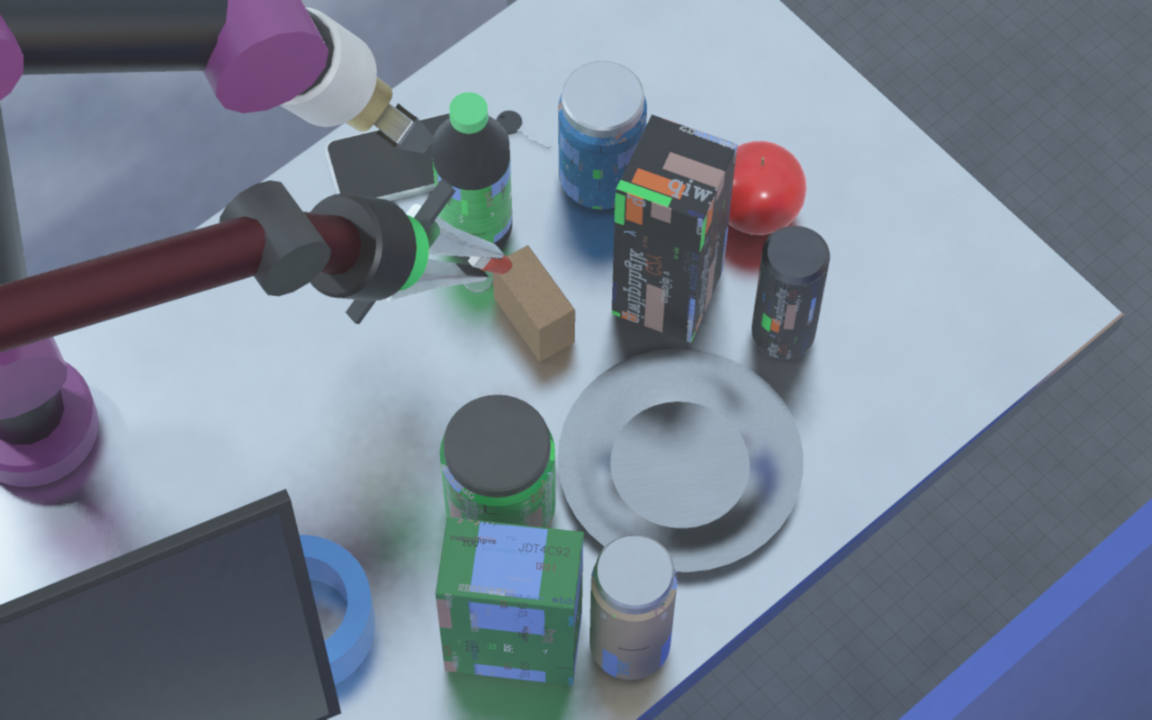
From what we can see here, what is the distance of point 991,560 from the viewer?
9.709ft

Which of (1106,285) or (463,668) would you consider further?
(1106,285)

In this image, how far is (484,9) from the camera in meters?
2.74

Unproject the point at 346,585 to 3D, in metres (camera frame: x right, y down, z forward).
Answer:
(-0.175, 0.172, 1.928)

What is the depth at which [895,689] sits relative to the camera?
288.6 cm

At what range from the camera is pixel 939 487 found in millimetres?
3001

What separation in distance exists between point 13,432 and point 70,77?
44.9 centimetres

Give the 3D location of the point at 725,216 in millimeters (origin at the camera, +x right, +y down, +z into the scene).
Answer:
(119, -114, 2010)

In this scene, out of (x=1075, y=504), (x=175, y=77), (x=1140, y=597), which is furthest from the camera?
(x=1075, y=504)

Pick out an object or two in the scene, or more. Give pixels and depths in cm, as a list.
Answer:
- plug [491,264]: 194.4 cm
- bottle [475,169]: 199.9 cm

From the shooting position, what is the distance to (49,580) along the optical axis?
1981 mm

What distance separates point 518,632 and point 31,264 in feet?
2.77

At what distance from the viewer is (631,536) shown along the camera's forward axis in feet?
6.03

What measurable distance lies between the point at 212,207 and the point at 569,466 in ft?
2.53

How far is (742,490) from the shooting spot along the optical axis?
2.01 meters

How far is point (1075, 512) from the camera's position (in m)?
2.99

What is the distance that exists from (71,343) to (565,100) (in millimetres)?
452

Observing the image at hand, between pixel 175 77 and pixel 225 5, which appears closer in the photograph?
pixel 225 5
